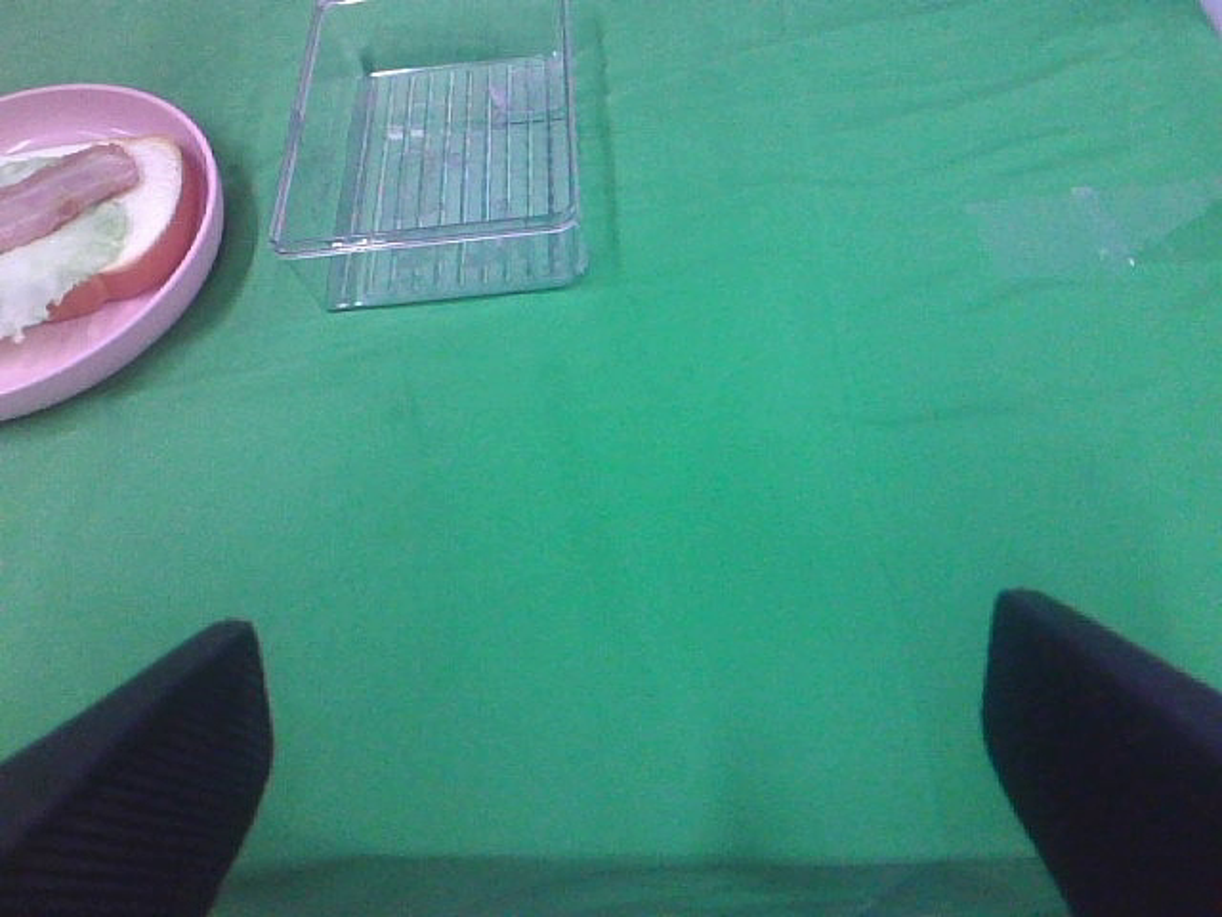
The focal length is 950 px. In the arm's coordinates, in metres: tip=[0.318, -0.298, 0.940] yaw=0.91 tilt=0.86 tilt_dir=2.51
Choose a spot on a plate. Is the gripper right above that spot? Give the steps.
Plate: at (62, 358)
Going straight down, the gripper lands at: (617, 837)
Error right in the image ≈ -0.244 m
Error up in the image ≈ 0.199 m
Image right, in the arm's axes = (cos(yaw), sin(yaw)) = (cos(0.91), sin(0.91)) = (0.614, 0.790)
Image up, in the arm's axes = (-sin(yaw), cos(yaw)) = (-0.790, 0.614)
Move = error right × image right + error up × image up = -0.244 × (0.614, 0.790) + 0.199 × (-0.790, 0.614) = (-0.307, -0.071) m
Goal = tip + move = (0.318, -0.298) + (-0.307, -0.071) = (0.011, -0.369) m
Length of the move = √((-0.307)² + (-0.071)²) = 0.315 m
Lined up (within 0.02 m)? 0.315 ≥ 0.02, so no
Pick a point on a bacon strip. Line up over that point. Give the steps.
Bacon strip: at (52, 195)
Going straight down, the gripper lands at: (617, 837)
Error right in the image ≈ -0.260 m
Error up in the image ≈ 0.277 m
Image right, in the arm's axes = (cos(yaw), sin(yaw)) = (cos(0.91), sin(0.91)) = (0.614, 0.790)
Image up, in the arm's axes = (-sin(yaw), cos(yaw)) = (-0.790, 0.614)
Move = error right × image right + error up × image up = -0.260 × (0.614, 0.790) + 0.277 × (-0.790, 0.614) = (-0.378, -0.035) m
Goal = tip + move = (0.318, -0.298) + (-0.378, -0.035) = (-0.060, -0.333) m
Length of the move = √((-0.378)² + (-0.035)²) = 0.380 m
Lined up to begin with (within 0.02 m)? 0.380 ≥ 0.02, so no
